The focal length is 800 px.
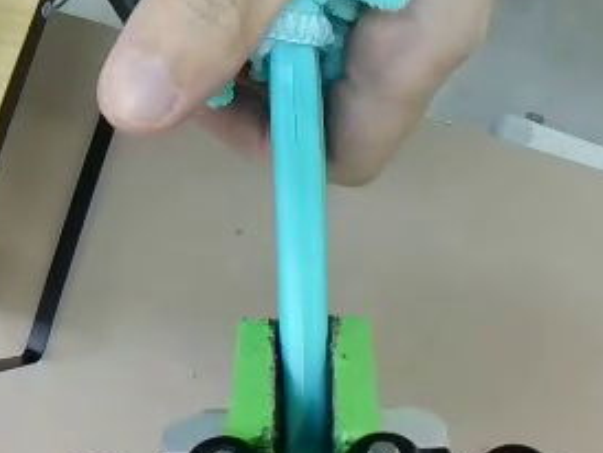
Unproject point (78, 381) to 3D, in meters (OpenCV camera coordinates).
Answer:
(-0.130, 0.094, 0.458)

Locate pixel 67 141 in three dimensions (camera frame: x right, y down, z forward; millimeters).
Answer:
(-142, -50, 471)

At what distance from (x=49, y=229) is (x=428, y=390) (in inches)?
9.66

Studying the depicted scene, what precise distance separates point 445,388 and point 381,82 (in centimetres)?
33.2

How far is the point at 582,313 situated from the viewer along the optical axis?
46.5 cm

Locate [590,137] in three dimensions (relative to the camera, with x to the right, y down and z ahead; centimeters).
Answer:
(47.3, -13.6, 124.9)

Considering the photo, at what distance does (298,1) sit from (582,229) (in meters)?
0.363

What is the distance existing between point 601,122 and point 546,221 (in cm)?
86.9

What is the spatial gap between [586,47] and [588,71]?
4.2 cm

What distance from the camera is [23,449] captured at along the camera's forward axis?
1.502 ft

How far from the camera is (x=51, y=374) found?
1.507ft

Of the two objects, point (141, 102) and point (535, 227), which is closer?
point (141, 102)

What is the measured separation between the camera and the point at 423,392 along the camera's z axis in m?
0.469

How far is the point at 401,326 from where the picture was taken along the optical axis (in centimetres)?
47.2

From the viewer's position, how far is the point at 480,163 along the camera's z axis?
47.8 centimetres

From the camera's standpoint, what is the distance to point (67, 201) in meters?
0.468

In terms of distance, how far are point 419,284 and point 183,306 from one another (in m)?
0.138

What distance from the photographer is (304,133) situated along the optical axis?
0.154m

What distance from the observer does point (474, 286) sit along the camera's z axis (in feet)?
1.544
